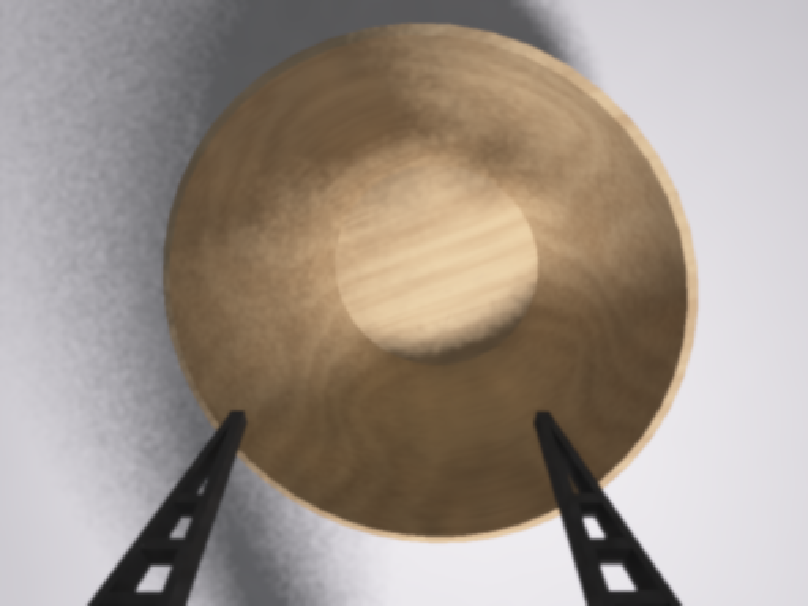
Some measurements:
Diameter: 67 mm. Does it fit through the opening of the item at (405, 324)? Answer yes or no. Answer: yes
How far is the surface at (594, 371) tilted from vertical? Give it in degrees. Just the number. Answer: 21
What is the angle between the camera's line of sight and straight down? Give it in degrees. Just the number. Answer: 19
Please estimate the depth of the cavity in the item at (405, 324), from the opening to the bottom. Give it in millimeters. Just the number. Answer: 73
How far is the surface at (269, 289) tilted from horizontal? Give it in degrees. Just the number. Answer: 65
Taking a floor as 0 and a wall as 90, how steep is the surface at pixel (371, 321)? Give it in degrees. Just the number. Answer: 0
